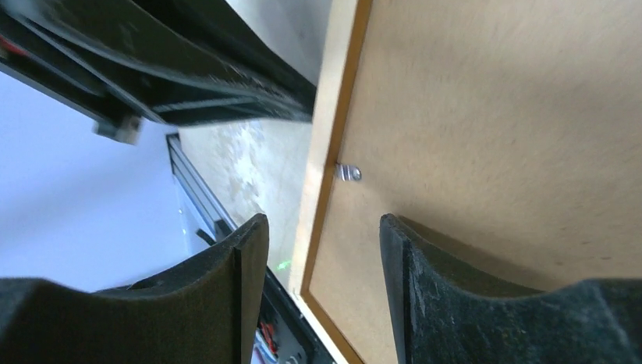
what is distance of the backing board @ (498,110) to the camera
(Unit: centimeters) 10.1
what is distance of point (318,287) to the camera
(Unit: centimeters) 23.1
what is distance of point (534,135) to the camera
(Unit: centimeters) 9.4
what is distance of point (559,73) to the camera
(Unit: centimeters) 8.5
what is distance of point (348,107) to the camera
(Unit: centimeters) 15.4
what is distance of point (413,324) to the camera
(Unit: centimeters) 9.1
